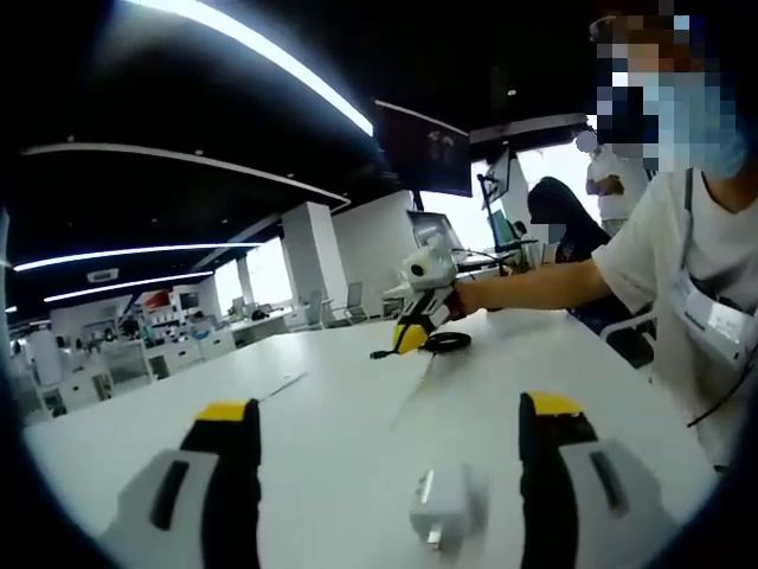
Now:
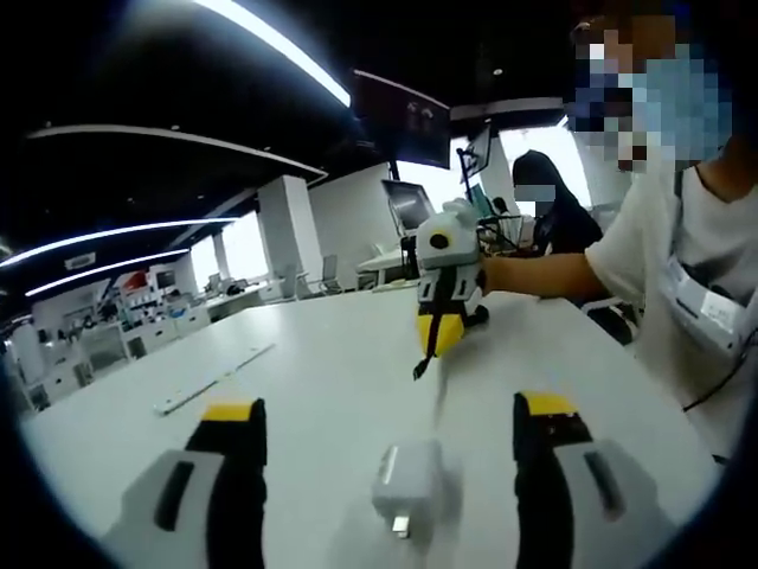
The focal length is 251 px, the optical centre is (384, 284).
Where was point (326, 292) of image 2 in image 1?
[351, 319]
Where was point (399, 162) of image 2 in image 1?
[423, 193]
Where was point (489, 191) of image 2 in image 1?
[510, 215]
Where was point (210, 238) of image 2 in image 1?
[234, 262]
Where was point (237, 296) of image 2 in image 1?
[262, 321]
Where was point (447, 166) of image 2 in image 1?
[469, 194]
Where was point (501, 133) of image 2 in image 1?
[519, 154]
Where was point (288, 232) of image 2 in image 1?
[312, 259]
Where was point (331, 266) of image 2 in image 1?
[356, 293]
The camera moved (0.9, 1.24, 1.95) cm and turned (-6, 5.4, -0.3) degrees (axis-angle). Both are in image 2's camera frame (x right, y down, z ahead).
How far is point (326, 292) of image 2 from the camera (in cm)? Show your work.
Match in image 1: (351, 319)
Lens distortion: small
With the camera's turn undone = (351, 319) rotated by (6, -5.4, 0.3) degrees = (327, 293)
Shift in x = 327 − 326 = 1 px, too small to triangulate
Estimated depth ≈ 354.3 cm
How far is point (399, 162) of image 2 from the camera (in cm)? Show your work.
Match in image 1: (423, 193)
Lens distortion: too large to triangulate
Estimated depth ≈ 99.6 cm
